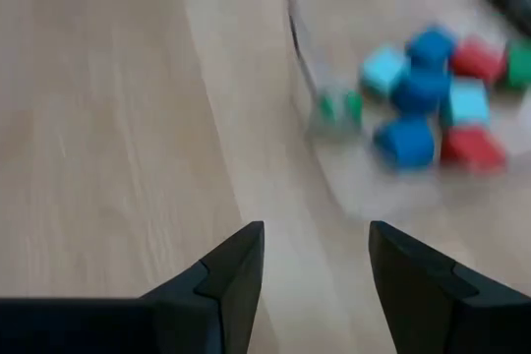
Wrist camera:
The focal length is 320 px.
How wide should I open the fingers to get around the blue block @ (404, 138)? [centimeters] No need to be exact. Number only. 4
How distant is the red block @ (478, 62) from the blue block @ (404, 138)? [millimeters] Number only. 101
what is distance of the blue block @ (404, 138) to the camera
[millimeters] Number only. 227
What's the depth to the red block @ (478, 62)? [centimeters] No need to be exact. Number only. 26
